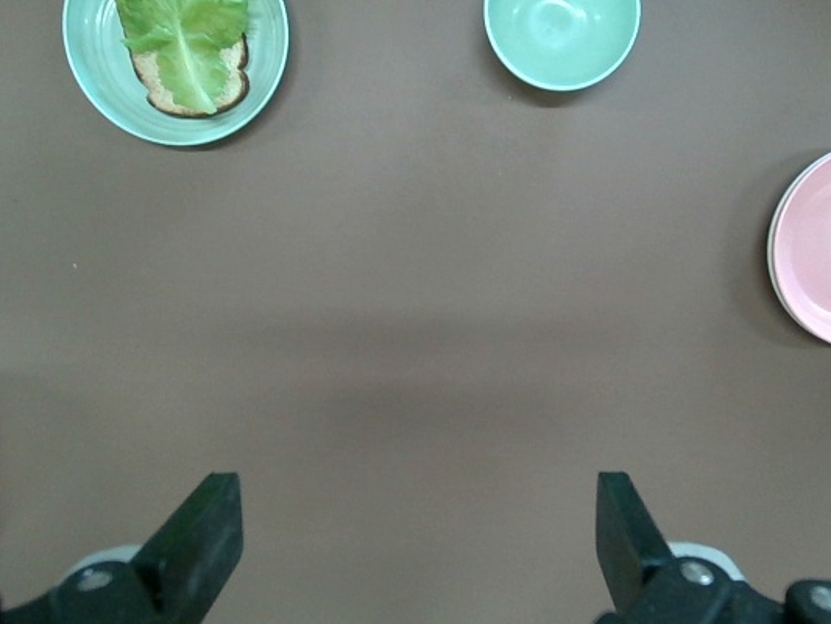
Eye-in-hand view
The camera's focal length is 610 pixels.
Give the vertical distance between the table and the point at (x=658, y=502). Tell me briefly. Its height is 0.0 centimeters.
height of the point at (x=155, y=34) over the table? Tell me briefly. It's 3.1 centimeters up.
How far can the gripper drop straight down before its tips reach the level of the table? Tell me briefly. I'd estimate 42.6 centimeters.
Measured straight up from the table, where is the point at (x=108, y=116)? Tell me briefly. Its height is 2.2 centimeters.
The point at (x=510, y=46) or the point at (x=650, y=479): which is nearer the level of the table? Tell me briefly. The point at (x=650, y=479) is lower.
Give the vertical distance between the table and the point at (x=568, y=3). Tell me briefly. It's 1.5 centimeters up.
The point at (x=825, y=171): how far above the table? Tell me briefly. It's 2.0 centimeters up.
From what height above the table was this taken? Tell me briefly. It's 58.3 centimeters up.
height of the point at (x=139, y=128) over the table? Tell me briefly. Its height is 1.6 centimeters.
